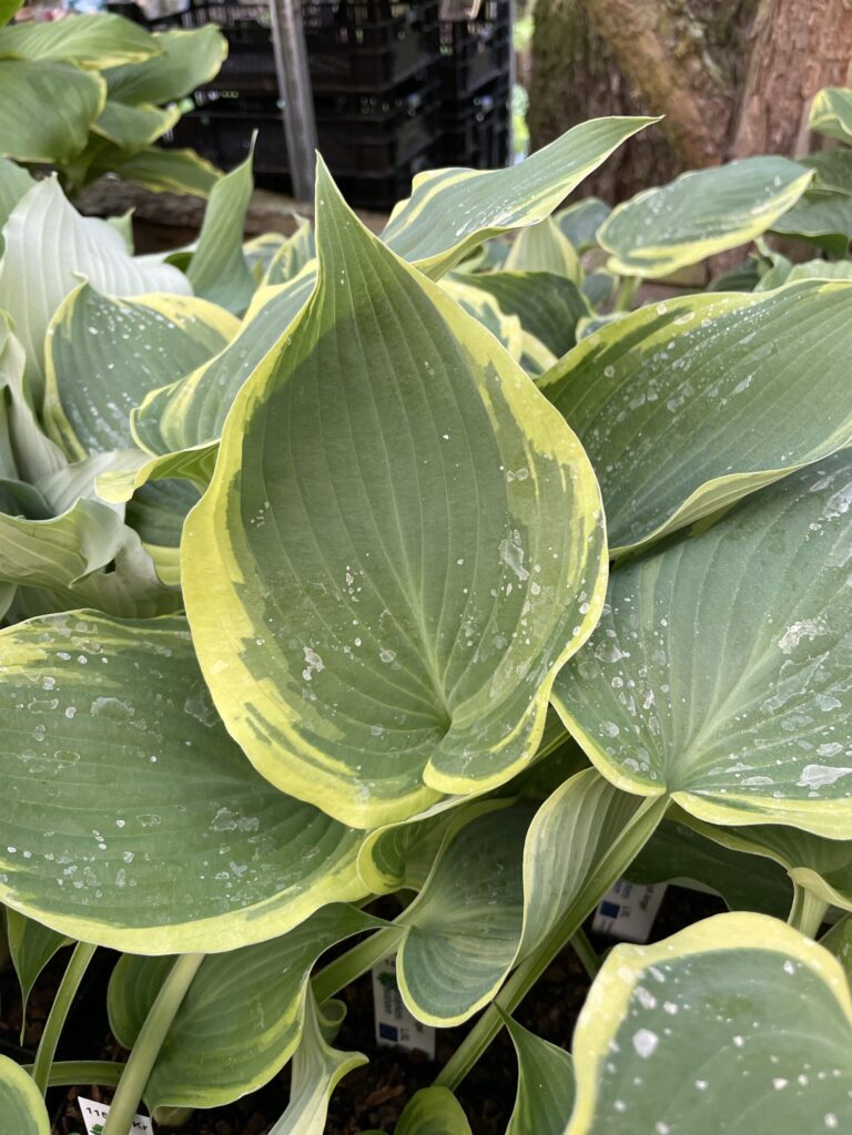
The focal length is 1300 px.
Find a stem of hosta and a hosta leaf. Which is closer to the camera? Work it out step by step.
Stem of hosta: pixel (60, 1012), depth ≈ 54.8 cm
Hosta leaf: pixel (391, 545), depth ≈ 49.4 cm
Comparison: 49.4 < 54.8
Answer: hosta leaf
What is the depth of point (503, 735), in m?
0.47
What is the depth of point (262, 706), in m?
0.48
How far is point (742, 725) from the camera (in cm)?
47.7
